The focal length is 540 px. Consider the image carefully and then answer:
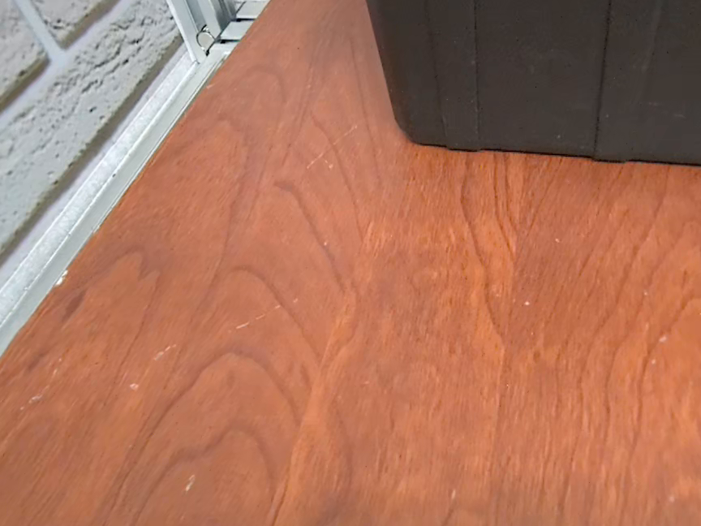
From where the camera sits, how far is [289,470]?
18.0 centimetres

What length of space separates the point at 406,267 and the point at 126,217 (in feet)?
0.46

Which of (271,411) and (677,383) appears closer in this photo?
(677,383)

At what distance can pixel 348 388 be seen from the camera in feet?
0.64

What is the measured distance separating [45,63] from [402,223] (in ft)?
0.77

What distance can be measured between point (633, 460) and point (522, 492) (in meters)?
0.04

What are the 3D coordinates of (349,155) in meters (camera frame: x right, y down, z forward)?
(0.002, -0.048, 0.280)

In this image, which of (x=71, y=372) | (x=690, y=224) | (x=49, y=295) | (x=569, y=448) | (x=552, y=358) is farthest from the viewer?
(x=49, y=295)

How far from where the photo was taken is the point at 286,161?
288mm

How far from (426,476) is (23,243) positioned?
10.88 inches

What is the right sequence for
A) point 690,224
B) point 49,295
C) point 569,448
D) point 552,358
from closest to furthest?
point 569,448 → point 552,358 → point 690,224 → point 49,295

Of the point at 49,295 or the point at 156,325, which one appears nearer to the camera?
the point at 156,325

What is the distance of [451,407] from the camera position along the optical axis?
0.584 feet

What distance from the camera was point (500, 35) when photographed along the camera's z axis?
21.0cm

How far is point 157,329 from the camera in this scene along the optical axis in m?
0.24

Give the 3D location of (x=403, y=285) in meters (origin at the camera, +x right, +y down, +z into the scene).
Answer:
(0.022, 0.009, 0.218)

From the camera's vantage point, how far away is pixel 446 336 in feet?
0.65

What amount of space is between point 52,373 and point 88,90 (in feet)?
0.69

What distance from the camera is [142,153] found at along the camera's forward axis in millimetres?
400

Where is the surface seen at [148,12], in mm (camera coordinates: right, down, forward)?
(-128, -157, 433)

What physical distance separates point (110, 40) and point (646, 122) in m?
0.34

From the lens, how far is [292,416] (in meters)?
0.19
